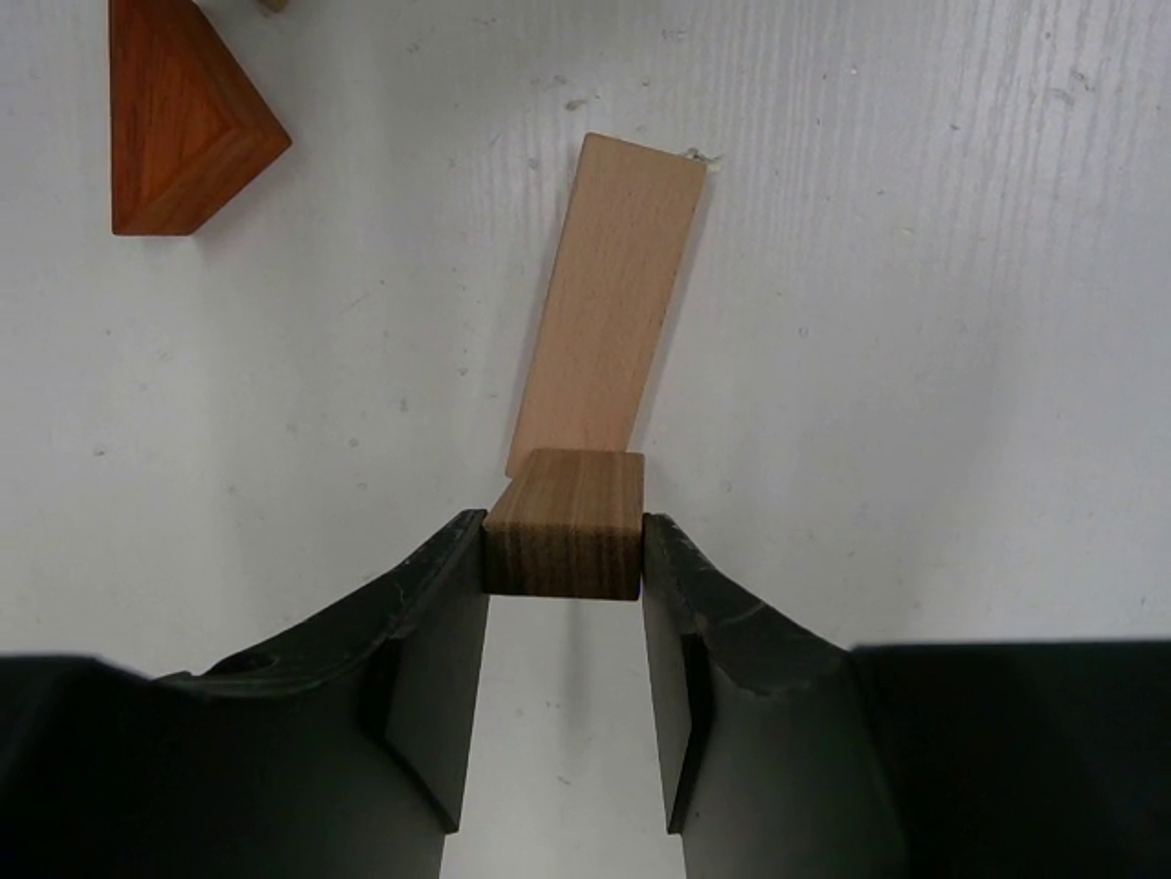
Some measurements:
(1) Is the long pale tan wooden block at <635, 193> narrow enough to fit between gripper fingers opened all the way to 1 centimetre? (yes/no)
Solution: no
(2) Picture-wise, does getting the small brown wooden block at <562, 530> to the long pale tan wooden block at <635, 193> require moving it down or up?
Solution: up
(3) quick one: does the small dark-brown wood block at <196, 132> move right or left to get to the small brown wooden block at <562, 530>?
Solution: right
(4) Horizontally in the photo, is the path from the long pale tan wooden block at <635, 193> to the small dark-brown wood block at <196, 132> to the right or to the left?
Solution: left
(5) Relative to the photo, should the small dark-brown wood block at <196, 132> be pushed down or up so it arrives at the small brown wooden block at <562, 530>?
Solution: down
